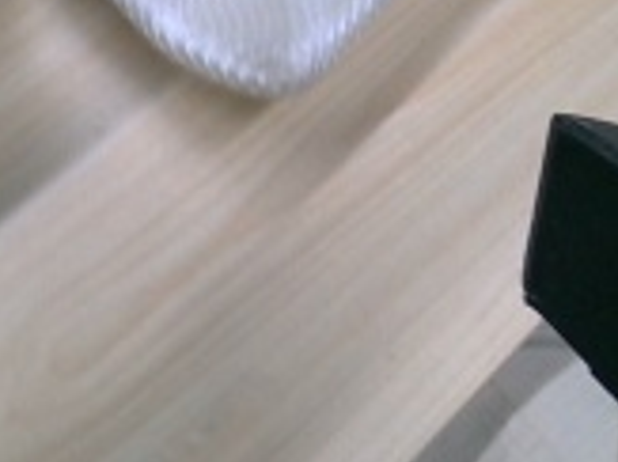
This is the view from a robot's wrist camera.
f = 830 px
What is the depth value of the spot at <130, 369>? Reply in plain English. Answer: It's roughly 200 millimeters from the lens.
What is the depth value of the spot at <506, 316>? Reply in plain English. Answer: It's roughly 223 millimeters from the lens.
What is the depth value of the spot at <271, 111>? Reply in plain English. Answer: It's roughly 226 millimeters from the lens.
